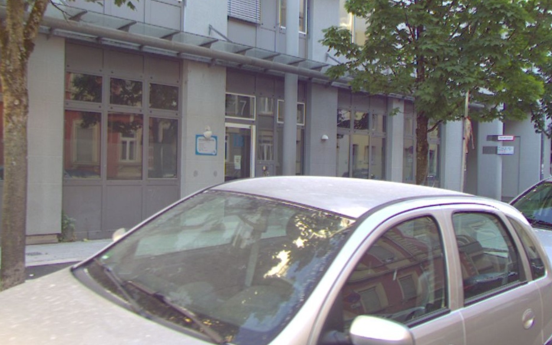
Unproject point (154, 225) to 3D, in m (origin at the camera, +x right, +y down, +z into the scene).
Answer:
(-0.62, 0.26, 2.93)

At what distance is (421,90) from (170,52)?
497cm

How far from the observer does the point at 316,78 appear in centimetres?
1471

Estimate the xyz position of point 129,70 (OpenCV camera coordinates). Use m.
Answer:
(-2.79, -1.87, 10.93)

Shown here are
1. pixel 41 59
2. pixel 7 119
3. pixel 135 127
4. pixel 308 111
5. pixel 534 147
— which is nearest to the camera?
pixel 7 119

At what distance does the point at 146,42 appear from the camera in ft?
32.2

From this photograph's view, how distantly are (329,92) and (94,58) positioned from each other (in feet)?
22.1

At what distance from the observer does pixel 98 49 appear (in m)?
10.5

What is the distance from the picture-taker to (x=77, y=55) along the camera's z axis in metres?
10.1

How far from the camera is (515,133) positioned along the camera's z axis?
92.3 ft

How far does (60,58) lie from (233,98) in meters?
6.48

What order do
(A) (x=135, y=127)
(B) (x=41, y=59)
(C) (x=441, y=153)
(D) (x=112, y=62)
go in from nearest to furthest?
(B) (x=41, y=59) < (D) (x=112, y=62) < (A) (x=135, y=127) < (C) (x=441, y=153)

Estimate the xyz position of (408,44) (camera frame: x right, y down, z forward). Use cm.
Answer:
(202, -190, 928)

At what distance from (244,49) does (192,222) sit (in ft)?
29.7

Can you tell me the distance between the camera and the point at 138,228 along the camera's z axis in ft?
9.88

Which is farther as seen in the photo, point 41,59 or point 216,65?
point 216,65

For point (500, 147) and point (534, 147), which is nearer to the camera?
point (500, 147)

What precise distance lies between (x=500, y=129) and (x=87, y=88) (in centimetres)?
1681

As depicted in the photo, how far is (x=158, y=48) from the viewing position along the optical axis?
11.1 meters

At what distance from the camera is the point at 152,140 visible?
11.5m

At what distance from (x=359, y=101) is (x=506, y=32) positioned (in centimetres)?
614

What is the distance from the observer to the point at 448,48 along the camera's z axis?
8.73 meters
